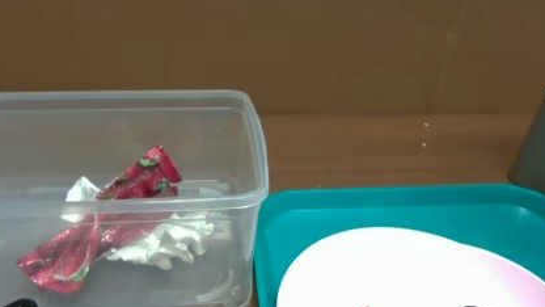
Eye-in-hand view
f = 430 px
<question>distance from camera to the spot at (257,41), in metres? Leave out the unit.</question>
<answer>0.580</answer>
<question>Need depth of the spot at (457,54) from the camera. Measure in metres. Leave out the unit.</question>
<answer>0.616</answer>
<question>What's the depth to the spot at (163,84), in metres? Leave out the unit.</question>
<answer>0.599</answer>
